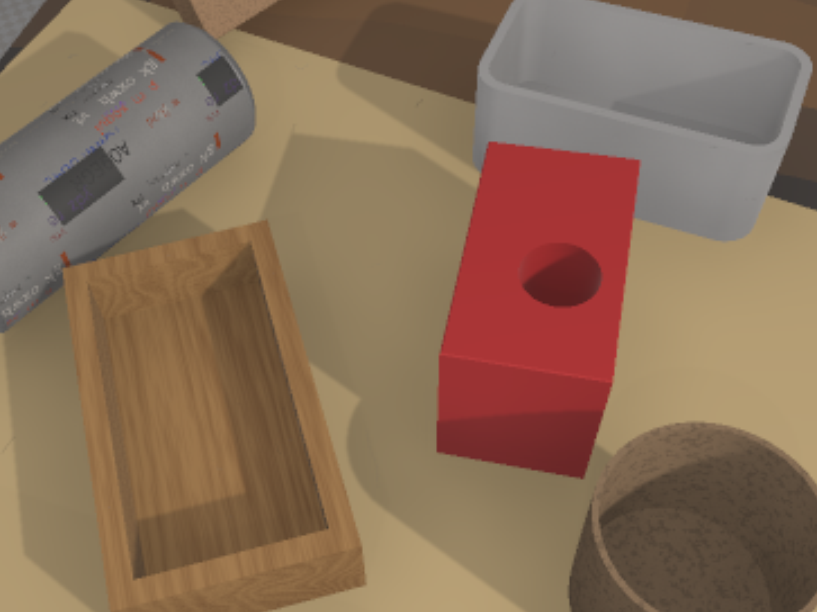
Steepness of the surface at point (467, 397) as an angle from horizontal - 90°
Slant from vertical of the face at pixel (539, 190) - 90°
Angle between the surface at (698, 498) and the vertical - 1°
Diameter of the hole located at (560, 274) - 24 mm
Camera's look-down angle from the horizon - 53°
